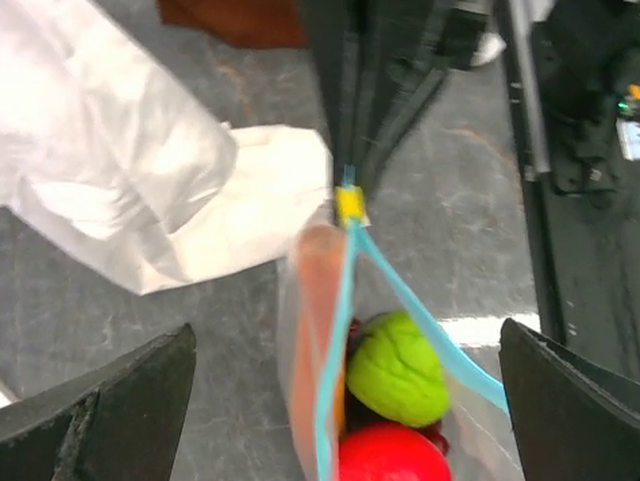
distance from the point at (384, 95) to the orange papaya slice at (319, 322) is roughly 9.6 cm
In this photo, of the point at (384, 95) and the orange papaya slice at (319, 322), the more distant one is the orange papaya slice at (319, 322).
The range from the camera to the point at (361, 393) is 31.4 cm.
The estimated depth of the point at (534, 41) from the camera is 55.0 cm.
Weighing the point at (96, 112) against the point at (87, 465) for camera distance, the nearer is the point at (87, 465).
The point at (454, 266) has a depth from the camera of 48.5 cm.
